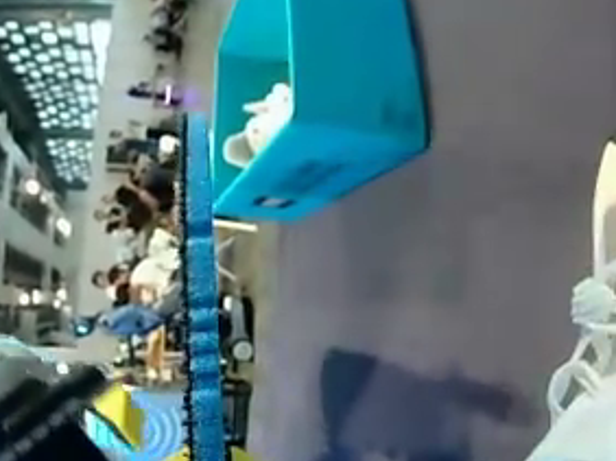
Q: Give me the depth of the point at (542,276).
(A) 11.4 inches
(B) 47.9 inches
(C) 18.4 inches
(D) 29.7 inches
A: (A)
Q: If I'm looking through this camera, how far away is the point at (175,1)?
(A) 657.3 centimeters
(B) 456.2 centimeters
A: (A)
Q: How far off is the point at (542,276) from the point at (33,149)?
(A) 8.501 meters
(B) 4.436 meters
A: (A)
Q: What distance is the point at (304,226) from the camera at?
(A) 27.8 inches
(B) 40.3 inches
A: (A)
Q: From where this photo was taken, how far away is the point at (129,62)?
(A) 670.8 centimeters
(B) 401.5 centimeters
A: (A)
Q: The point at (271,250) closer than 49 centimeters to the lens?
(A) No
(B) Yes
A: (A)
